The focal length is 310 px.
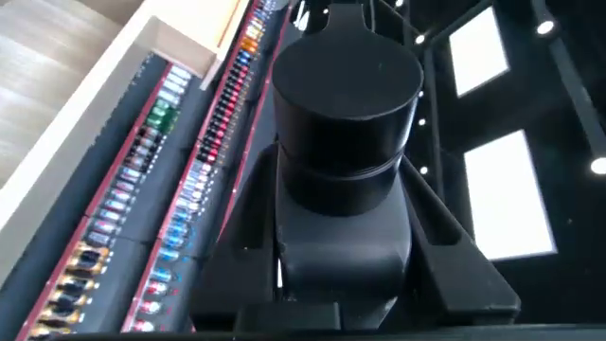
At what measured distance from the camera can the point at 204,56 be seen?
825 millimetres

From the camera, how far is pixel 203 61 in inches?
32.93

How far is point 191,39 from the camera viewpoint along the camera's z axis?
0.789 m
